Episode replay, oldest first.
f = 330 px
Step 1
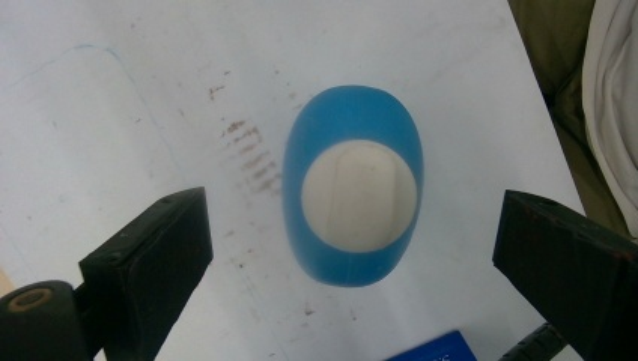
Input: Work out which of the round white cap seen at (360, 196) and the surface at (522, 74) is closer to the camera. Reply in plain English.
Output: Between the surface at (522, 74) and the round white cap seen at (360, 196), the nearer to the camera turns out to be the round white cap seen at (360, 196).
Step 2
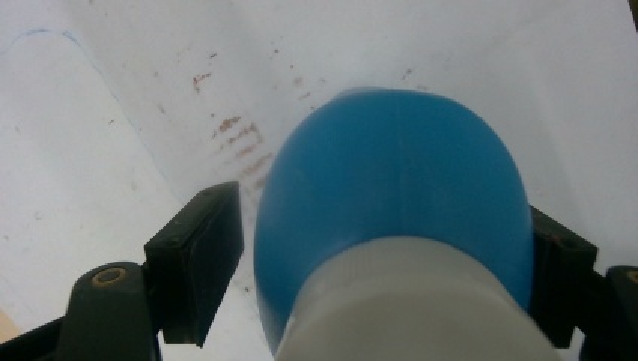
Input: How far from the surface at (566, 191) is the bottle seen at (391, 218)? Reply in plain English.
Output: From the bottle seen at (391, 218) to the surface at (566, 191) it is 235 millimetres.
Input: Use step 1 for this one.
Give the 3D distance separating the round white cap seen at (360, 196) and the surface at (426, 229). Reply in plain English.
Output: The vector from the round white cap seen at (360, 196) to the surface at (426, 229) has a length of 245 millimetres.
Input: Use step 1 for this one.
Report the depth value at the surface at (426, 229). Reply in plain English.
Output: The distance between the camera and the surface at (426, 229) comes out to 317 millimetres.
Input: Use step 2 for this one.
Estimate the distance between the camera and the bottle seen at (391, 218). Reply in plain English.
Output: The camera sees the bottle seen at (391, 218) at a depth of 70 millimetres.
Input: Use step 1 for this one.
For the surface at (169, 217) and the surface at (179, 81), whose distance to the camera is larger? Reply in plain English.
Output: Between the surface at (169, 217) and the surface at (179, 81), the object deeper in the scene is the surface at (179, 81).
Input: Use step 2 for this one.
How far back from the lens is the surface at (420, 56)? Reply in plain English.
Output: The distance between the lens and the surface at (420, 56) is 236 millimetres.
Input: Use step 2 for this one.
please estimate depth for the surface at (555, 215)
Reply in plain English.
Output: The camera is separated from the surface at (555, 215) by 243 millimetres.
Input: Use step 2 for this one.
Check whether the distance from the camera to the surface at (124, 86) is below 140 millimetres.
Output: no
